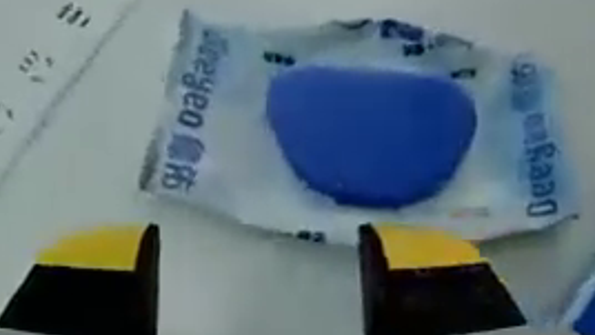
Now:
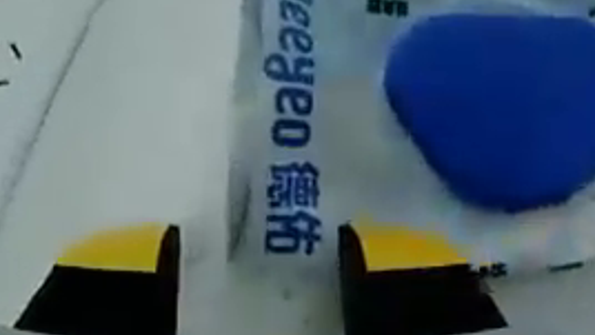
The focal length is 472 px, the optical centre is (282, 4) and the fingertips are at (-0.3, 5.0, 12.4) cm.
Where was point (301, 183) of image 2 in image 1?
[190, 177]
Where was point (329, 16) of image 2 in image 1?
[239, 63]
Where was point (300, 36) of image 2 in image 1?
[207, 66]
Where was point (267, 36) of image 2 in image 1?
[186, 64]
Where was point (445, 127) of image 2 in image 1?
[303, 138]
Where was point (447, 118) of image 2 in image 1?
[309, 134]
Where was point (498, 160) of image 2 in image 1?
[342, 166]
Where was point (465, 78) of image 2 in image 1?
[325, 109]
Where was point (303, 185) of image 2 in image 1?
[192, 177]
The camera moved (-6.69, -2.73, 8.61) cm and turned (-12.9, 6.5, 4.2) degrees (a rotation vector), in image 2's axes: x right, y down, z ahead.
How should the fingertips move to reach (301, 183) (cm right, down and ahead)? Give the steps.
Match in image 1: (190, 177)
Lens distortion: large, but it mostly cancels out here
Corrected for the turn = (190, 177) rotated by (12.9, -6.5, -4.2) degrees = (149, 75)
Shift in x = 149 − 301 = -152 px
Pixels from centre = 149 − 282 = -133 px
Depth = (focal length × move right − pixels from centre × move ahead) ÷ shift = (472 × (-6.69) − (-133) × 8.61) ÷ (-152) = (-3157.68 − (-1145.13)) ÷ (-152) = -2012.55 ÷ (-152) = 13.2 cm
Right of the camera ≈ 0.6 cm
Down from the camera ≈ 5.3 cm
From the fingertips = (right, down, depth) − fingertips = (0.6, 5.3, 13.2) − (-0.3, 5.0, 12.4) = (0.9, 0.3, 0.8) cm
Between the fingers? maybe
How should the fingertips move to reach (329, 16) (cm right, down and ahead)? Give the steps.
Match in image 1: (239, 63)
Lens distortion: small
Corrected for the turn = (239, 63) rotated by (12.9, -6.5, -4.2) degrees = (185, -39)
Shift in x = 185 − 329 = -144 px
Pixels from centre = 185 − 282 = -97 px
Depth = (focal length × move right − pixels from centre × move ahead) ÷ shift = (472 × (-6.69) − (-97) × 8.61) ÷ (-144) = (-3157.68 − (-835.17)) ÷ (-144) = -2322.51 ÷ (-144) = 16.1 cm
Right of the camera = (x − centre x) × depth ÷ focal length = (329 − 282) × 16.1 ÷ 472 = 1.6 cm
Down from the camera = (y − centre y) × depth ÷ focal length = (16 − 4) × 16.1 ÷ 472 = 0.4 cm
From the fingertips = (right, down, depth) − fingertips = (1.6, 0.4, 16.1) − (-0.3, 5.0, 12.4) = (1.9, -4.6, 3.7) cm
Between the fingers? no
